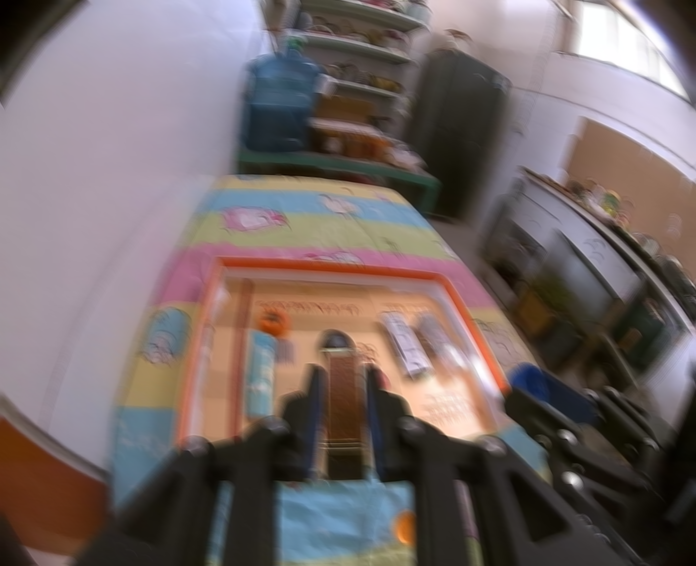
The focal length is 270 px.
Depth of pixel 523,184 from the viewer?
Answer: 111.6 cm
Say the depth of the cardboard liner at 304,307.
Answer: 29.9 cm
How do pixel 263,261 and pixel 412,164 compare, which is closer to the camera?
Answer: pixel 263,261
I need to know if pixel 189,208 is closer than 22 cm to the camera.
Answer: nope
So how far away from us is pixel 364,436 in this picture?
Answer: 10.0 cm
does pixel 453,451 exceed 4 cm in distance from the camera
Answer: yep
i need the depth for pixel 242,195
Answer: 51.6 cm
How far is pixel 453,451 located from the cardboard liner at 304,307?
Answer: 24.7 cm
